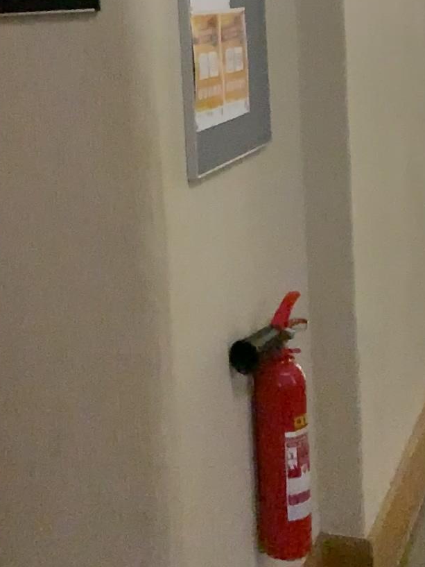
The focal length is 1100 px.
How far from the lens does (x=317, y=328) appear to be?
264 cm

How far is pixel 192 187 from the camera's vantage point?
2.04 metres

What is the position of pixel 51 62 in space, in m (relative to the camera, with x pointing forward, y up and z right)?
(1.76, 0.36, -0.26)

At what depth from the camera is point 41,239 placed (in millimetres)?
1838

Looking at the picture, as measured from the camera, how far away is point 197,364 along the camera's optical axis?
2.10 meters

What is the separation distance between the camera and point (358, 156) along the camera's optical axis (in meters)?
2.83

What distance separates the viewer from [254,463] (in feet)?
7.51

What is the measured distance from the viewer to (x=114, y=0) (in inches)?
68.6

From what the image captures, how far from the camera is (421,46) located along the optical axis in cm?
339

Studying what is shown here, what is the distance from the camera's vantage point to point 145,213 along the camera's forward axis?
5.94 ft
